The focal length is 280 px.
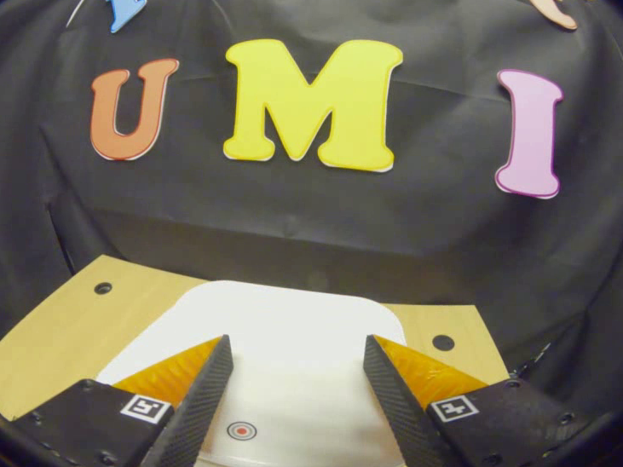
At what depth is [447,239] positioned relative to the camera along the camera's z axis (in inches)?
20.90

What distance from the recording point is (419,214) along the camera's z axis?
52.1 cm

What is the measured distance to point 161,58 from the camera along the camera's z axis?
17.70 inches

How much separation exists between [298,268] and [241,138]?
354mm

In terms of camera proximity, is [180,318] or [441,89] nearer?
[180,318]

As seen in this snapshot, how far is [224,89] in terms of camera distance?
0.475 metres

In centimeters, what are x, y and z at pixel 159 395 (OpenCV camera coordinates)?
(-6.0, 7.4, 7.7)

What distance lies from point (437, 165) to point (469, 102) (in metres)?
0.166

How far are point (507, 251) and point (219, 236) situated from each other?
0.689 metres

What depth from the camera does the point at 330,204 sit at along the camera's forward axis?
0.551 metres

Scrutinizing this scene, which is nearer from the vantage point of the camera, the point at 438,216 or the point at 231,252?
the point at 438,216

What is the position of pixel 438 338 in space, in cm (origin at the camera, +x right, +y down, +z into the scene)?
(29.7, 27.8, 54.1)

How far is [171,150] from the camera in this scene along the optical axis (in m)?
0.545

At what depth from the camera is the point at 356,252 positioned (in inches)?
23.00

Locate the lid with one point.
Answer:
[273, 354]

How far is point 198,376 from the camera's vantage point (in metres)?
0.099

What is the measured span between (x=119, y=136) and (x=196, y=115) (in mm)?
249

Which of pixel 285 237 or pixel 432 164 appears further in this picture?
pixel 285 237
